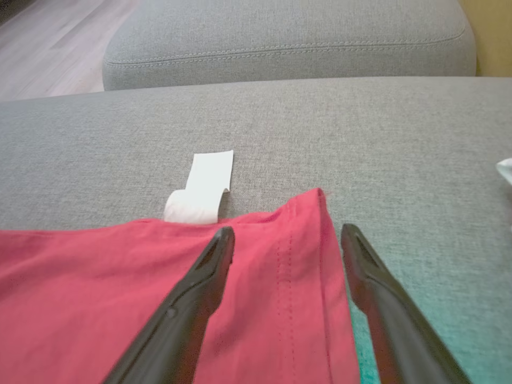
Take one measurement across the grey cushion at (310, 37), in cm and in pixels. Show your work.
Actual span ≈ 50.0 cm
Endpoints: (108, 45), (470, 31)
Span in the image = √((470 - 108)² + (45 - 31)²) = 362 px
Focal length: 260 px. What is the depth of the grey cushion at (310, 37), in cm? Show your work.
Depth = focal length · actual span / span in the image = 260 · 50.0 / 362 = 35.9 cm
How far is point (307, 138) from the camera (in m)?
0.167
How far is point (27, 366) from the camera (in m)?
0.093
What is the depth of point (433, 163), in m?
0.145
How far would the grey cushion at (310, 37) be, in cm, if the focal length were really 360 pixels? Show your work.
Depth = focal length · actual span / span in the image = 360 · 50.0 / 362 = 49.7 cm
